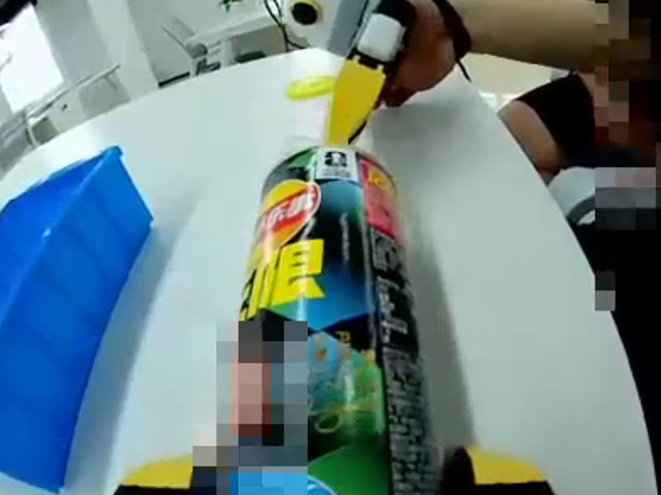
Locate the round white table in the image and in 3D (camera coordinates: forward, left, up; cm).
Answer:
(524, 298), at (15.8, -9.7, -2.3)

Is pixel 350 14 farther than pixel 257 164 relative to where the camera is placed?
No

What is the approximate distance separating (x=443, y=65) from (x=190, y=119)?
1.132 ft

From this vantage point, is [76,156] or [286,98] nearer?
[286,98]

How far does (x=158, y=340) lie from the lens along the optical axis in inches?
7.15

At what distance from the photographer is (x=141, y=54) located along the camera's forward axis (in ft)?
11.71

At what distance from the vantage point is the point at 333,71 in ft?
1.53

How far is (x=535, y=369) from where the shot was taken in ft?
0.43

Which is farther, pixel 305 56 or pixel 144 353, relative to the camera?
pixel 305 56

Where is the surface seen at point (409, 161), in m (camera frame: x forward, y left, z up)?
(0.260, -0.060, 0.066)

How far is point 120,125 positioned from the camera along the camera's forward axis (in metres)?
0.56

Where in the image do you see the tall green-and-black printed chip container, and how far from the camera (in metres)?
[325, 382], 0.080 metres

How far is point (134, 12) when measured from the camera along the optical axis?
3.50m

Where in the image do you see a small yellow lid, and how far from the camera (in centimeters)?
(310, 87), 41.4 centimeters

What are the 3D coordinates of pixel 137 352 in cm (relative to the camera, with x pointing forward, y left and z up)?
(17.8, 11.2, -5.8)

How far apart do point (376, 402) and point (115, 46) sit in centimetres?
464.2

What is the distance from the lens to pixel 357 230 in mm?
117

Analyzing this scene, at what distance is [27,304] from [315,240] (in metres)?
0.15

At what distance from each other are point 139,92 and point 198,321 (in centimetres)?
457.6

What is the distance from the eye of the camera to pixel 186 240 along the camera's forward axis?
24.3 cm

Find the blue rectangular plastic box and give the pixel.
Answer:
(26, 318)
